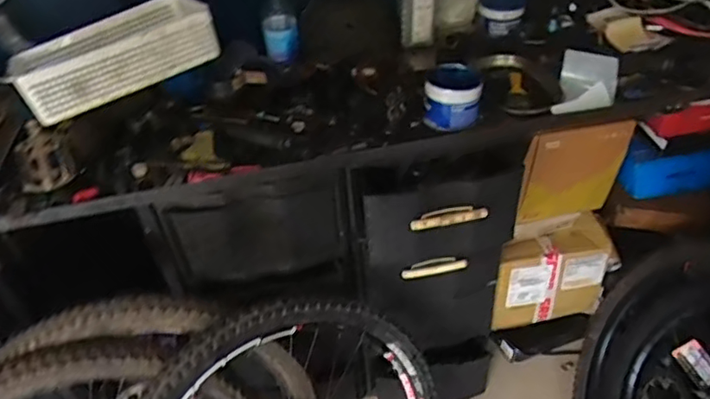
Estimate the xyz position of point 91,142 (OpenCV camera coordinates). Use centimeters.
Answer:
(-47.6, -10.4, 104.1)

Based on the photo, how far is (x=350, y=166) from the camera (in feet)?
3.541

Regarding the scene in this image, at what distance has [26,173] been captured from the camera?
0.963 m

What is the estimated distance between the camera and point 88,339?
3.288ft

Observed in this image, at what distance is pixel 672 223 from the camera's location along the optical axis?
1387 mm

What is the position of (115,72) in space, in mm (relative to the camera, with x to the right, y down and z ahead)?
(-394, -209, 948)

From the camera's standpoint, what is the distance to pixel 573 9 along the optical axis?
1.363m

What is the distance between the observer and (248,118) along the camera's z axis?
3.712 feet

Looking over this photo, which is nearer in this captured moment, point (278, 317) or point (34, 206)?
point (34, 206)

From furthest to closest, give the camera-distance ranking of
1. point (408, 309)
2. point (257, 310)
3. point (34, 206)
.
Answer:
1. point (408, 309)
2. point (257, 310)
3. point (34, 206)

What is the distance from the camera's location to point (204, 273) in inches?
45.65

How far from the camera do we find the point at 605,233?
1453mm

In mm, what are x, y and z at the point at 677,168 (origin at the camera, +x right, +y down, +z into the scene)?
(789, -75, 1411)

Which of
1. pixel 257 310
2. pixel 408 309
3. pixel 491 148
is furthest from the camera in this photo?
pixel 408 309

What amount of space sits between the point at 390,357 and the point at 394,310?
0.161 meters

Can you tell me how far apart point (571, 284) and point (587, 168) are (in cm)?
30.8

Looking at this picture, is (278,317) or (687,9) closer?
(278,317)

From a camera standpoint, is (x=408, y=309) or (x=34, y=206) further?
(x=408, y=309)

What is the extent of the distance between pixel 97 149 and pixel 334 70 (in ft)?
1.638

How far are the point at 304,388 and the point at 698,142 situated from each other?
41.47 inches

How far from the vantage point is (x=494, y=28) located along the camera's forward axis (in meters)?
1.349

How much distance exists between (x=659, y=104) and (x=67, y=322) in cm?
120.2

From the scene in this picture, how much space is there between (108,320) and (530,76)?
3.116 feet
